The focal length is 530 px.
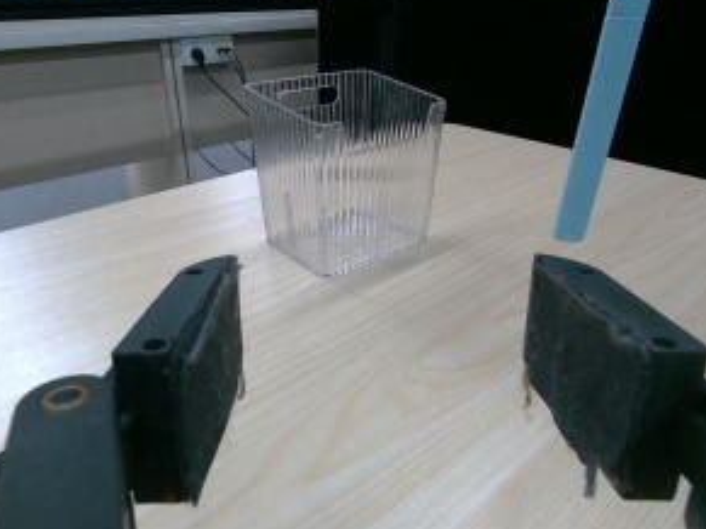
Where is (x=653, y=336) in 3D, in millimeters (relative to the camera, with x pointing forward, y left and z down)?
(72, -41, 10)

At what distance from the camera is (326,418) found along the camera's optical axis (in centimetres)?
24.0

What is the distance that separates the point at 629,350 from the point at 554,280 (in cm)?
2.3

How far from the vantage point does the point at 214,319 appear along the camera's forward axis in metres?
0.080

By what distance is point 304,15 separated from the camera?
1551 millimetres

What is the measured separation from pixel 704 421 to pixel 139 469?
0.241 ft

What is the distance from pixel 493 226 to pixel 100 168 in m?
1.348

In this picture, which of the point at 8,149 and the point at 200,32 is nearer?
the point at 8,149

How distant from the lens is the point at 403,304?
0.324 metres

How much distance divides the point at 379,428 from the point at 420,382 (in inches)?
1.48

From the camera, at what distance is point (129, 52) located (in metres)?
1.383

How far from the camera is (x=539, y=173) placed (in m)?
0.541

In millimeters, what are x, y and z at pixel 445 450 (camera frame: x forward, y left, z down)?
(225, -39, 79)

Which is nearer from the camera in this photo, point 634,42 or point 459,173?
point 634,42

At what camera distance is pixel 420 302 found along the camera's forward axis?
326 mm

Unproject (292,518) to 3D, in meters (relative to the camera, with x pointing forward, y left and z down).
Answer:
(0.196, 0.023, 0.094)

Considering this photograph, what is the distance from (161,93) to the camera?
148.0 centimetres

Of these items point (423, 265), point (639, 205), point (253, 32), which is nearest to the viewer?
point (423, 265)

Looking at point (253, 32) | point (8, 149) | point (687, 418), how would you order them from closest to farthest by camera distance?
point (687, 418) → point (8, 149) → point (253, 32)

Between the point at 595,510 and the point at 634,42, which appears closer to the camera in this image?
the point at 634,42

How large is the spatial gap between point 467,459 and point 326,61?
127.1cm

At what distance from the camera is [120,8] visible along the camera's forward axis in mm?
968

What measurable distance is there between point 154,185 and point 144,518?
69.32 inches
